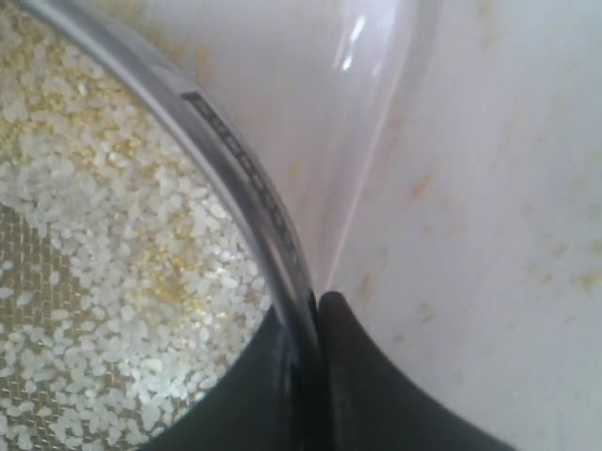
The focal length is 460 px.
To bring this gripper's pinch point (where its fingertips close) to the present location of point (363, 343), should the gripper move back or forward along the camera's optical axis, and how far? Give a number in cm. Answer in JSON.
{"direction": "back", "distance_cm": 3.1}

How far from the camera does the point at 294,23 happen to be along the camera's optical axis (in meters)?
0.135

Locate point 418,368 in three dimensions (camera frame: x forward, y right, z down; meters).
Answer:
(0.163, 0.041, 0.057)

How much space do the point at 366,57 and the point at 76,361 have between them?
0.127 metres

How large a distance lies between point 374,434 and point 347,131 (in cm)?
9.8

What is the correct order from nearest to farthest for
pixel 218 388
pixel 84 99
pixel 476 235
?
pixel 218 388 → pixel 84 99 → pixel 476 235

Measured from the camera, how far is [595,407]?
16.0 cm

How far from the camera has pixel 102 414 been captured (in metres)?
0.144

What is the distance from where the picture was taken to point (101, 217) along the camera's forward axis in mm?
135

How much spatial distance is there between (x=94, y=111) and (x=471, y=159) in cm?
11.0

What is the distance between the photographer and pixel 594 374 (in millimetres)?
157

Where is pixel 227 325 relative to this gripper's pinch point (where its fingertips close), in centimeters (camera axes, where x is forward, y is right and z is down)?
(1.5, -2.3, 0.1)

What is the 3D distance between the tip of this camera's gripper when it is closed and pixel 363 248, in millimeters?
44

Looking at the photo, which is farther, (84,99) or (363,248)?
(363,248)

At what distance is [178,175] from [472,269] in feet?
0.319

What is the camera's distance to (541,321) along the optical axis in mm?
154

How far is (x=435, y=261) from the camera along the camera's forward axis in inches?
6.00

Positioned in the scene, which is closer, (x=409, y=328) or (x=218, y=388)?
(x=218, y=388)

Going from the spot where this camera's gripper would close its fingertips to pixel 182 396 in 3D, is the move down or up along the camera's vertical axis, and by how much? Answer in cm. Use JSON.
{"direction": "down", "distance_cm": 2.4}

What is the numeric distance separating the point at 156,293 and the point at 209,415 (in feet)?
0.251

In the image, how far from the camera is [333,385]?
75 mm

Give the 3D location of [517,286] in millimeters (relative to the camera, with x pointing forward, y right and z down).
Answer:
(152, 71, 26)

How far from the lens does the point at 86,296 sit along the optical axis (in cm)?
14.0

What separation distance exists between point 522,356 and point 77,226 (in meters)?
0.148

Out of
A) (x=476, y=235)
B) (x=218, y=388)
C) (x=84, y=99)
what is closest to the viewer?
(x=218, y=388)

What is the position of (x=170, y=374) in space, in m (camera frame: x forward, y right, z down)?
(0.140, -0.039, 0.051)
